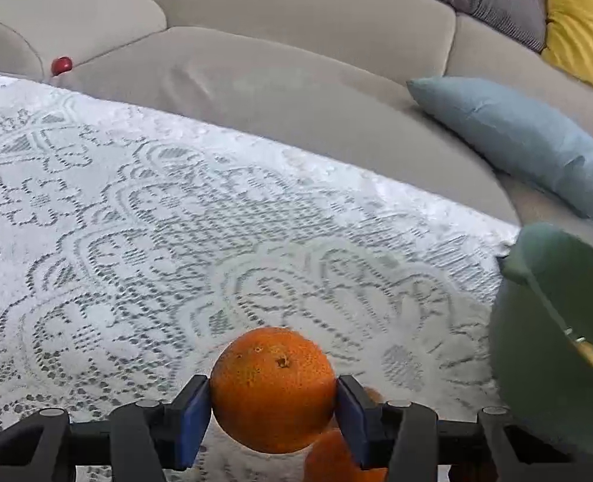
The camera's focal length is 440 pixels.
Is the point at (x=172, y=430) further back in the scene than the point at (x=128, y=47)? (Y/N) N
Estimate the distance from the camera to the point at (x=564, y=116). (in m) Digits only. 0.729
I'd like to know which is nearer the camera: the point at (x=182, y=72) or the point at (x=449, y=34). point at (x=182, y=72)
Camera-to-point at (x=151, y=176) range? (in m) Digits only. 0.343
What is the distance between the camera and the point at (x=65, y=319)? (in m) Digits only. 0.204
